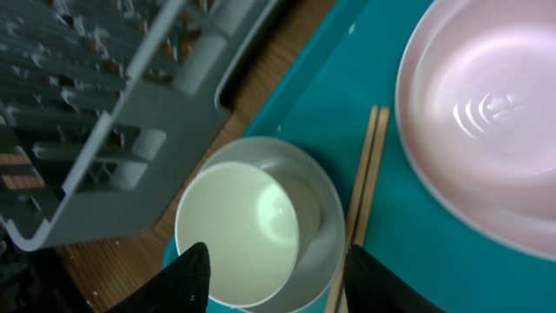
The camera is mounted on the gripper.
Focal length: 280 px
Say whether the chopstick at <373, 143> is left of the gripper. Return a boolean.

false

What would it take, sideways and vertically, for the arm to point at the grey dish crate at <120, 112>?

left 0.100 m and up 0.022 m

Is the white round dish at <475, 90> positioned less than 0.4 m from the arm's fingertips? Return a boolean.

true

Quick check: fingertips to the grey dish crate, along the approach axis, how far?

approximately 0.101 m

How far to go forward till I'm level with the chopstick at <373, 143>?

approximately 0.118 m

